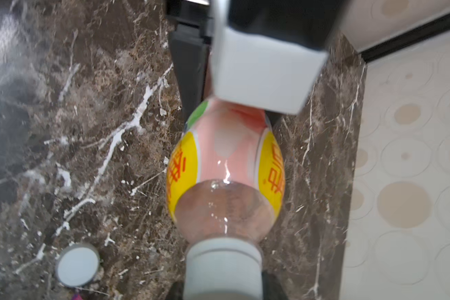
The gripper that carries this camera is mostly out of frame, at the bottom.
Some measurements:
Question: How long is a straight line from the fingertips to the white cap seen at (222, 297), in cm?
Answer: about 1.5 centimetres

